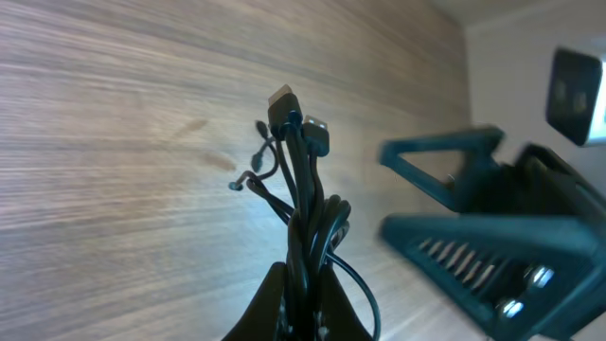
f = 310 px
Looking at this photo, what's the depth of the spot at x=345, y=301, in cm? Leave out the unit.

6.9

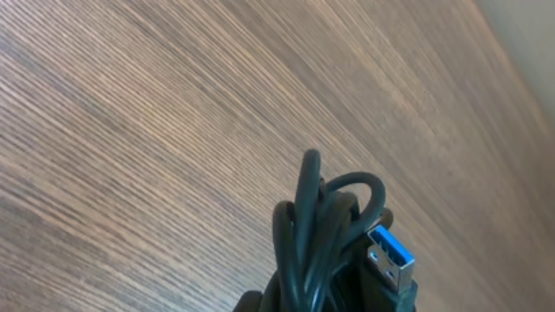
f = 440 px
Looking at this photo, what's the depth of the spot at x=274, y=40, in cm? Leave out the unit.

28.2

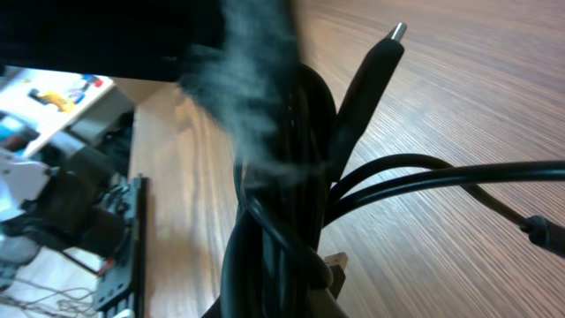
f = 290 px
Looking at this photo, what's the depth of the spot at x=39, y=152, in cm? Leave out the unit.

190.2

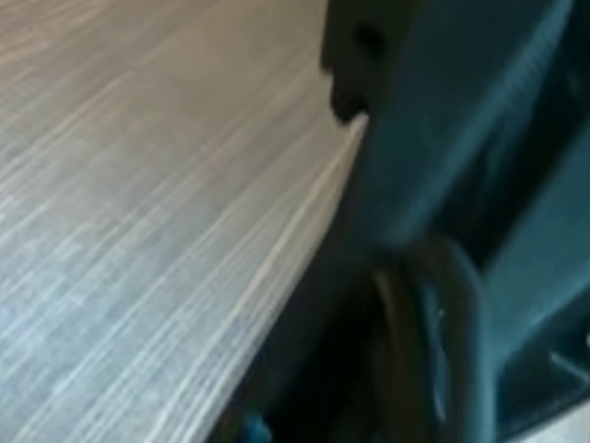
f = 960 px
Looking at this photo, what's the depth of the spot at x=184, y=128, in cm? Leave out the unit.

40.9

